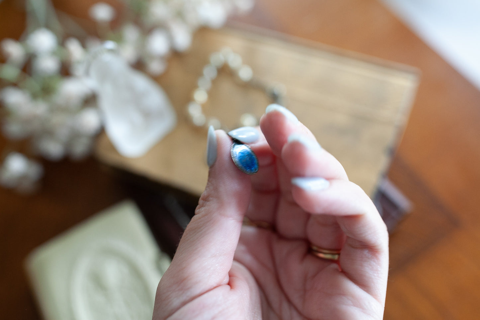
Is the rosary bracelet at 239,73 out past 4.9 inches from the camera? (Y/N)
Y
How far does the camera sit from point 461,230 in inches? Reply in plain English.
Relative to the camera, point 461,230 sits at a depth of 11 inches.
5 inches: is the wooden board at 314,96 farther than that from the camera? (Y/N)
Y
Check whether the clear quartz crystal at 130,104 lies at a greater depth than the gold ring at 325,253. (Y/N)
Y
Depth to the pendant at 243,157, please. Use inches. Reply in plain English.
The camera's distance to the pendant at 243,157 comes out to 7 inches.
